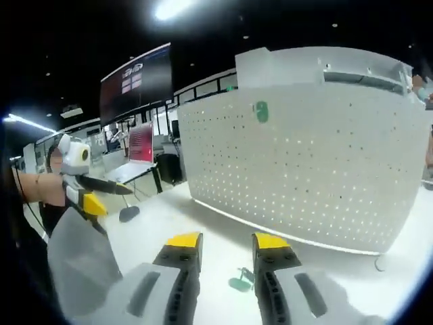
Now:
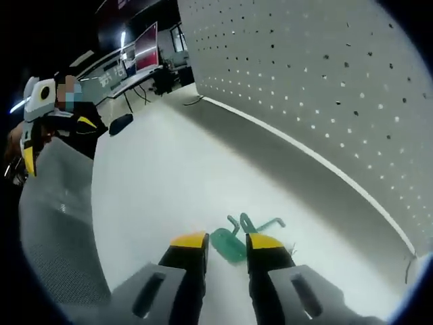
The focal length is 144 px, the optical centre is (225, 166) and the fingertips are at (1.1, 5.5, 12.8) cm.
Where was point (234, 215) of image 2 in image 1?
[240, 267]
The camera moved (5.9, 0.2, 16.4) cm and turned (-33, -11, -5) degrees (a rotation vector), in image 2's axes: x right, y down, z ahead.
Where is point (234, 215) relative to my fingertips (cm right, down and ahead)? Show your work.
Match in image 1: (240, 267)
Lens distortion: too large to triangulate
Depth by eye ≈ 16.1 cm
Right of the camera ≈ 1.0 cm
Down from the camera ≈ 5.8 cm
Offset = (right, down, depth) - fingertips = (1.0, 5.8, 16.1) - (1.1, 5.5, 12.8) = (-0.1, 0.3, 3.3) cm
If I closed now, would that point be between the fingertips? no
